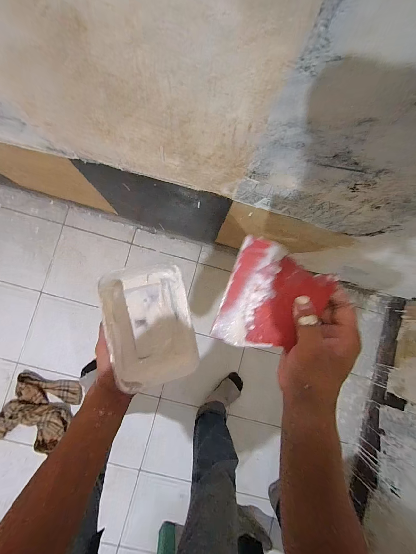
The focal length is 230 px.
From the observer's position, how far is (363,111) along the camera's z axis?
238 millimetres

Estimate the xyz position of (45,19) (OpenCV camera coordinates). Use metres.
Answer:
(-0.164, -0.261, 0.233)

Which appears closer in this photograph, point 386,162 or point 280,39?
point 280,39

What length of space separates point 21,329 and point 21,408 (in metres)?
0.305

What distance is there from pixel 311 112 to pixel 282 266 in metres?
0.173

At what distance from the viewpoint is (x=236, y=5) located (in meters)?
0.183

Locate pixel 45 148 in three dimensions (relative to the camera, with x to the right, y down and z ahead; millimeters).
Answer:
(-367, -290, 522)

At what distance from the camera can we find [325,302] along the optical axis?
256mm

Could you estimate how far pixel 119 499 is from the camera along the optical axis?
94.7cm

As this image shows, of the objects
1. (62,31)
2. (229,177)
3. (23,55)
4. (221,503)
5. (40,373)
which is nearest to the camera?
(62,31)

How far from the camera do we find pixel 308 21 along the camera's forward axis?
0.585 ft

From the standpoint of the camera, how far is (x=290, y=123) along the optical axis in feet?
0.909

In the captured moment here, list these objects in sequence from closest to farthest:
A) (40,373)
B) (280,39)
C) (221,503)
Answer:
1. (280,39)
2. (221,503)
3. (40,373)

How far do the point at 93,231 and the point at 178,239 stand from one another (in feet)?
1.237

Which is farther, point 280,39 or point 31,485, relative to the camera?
point 31,485

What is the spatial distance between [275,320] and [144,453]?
1.049m

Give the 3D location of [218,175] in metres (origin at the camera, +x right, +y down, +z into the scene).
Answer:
(0.019, -0.194, 0.439)

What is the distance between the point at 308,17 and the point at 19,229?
1219 mm

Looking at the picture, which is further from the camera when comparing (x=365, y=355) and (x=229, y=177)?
(x=365, y=355)

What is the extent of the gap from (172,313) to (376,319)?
1.133 m

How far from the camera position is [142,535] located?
943 millimetres

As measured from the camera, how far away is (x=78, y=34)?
0.792 feet

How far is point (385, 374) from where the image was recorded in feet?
3.350
